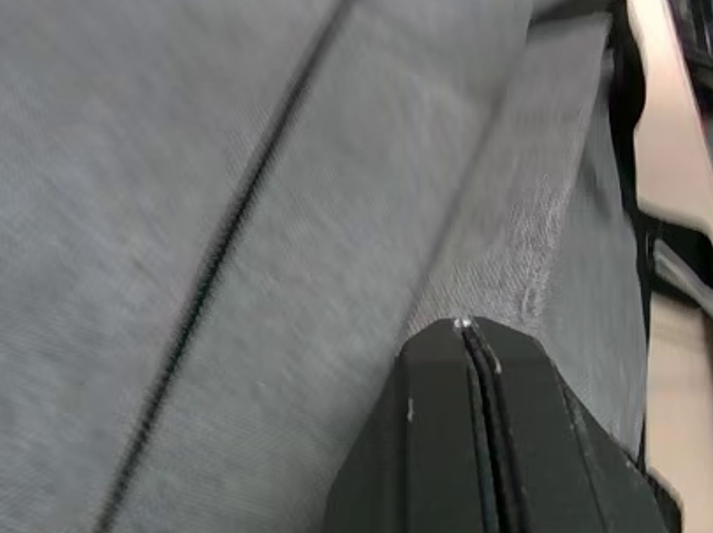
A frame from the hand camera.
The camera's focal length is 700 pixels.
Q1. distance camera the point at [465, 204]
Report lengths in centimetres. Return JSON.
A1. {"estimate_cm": 11.5}

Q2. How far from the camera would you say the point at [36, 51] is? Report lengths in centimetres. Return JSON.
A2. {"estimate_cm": 11.1}

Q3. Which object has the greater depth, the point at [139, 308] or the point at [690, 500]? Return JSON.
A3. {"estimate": "point at [690, 500]"}

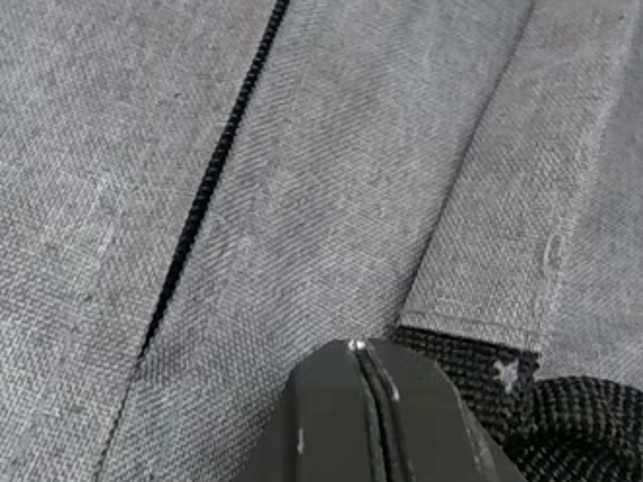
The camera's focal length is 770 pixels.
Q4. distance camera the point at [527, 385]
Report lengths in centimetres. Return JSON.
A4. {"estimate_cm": 9.5}

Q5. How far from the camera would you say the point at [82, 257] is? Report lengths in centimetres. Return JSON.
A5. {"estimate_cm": 9.2}

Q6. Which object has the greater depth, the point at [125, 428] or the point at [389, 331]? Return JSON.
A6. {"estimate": "point at [389, 331]"}

